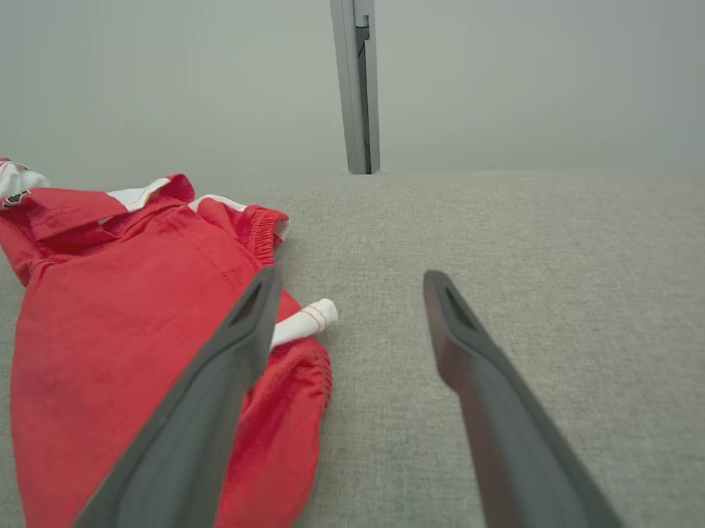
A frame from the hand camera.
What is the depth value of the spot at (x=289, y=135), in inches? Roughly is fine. About 26 in from the camera.
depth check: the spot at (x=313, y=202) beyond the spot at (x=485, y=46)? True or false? False
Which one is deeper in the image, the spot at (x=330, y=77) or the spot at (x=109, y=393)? The spot at (x=330, y=77) is further.
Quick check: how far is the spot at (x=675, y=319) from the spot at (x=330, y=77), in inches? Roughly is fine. My estimate is 23 in.
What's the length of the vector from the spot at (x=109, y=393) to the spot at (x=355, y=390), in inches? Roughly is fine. The distance is about 4 in.
